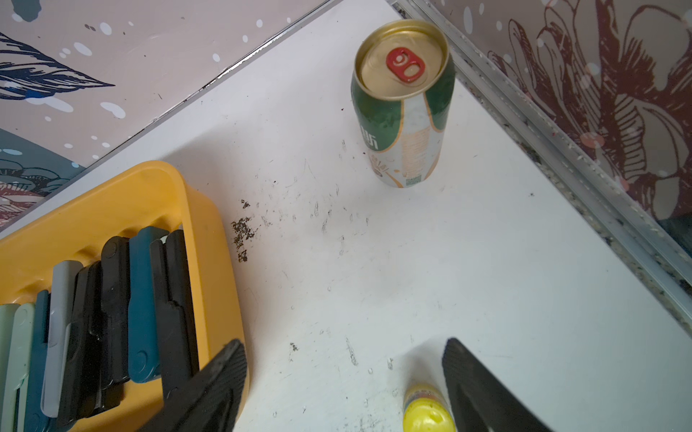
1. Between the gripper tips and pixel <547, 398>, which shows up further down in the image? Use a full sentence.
Pixel <547, 398> is further down in the image.
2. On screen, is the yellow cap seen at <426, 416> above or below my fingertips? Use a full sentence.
In the 2D image, the yellow cap seen at <426, 416> is below the fingertips.
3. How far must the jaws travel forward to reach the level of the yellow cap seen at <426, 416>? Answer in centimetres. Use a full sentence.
In the pointing direction, the distance still to close between the jaws and the yellow cap seen at <426, 416> is 2.5cm.
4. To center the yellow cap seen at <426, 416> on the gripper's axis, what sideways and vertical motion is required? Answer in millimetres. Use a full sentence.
Aligning the claw with the yellow cap seen at <426, 416> in gripper coordinates takes 53mm to the right and 95mm down.
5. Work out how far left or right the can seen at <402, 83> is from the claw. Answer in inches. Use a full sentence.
To line the gripper up with the can seen at <402, 83>, it needs to move 1.2in to the right.
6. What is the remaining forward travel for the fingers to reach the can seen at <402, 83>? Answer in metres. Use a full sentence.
In the gripper's forward direction, the gap from the tips to the can seen at <402, 83> measures 0.093m.
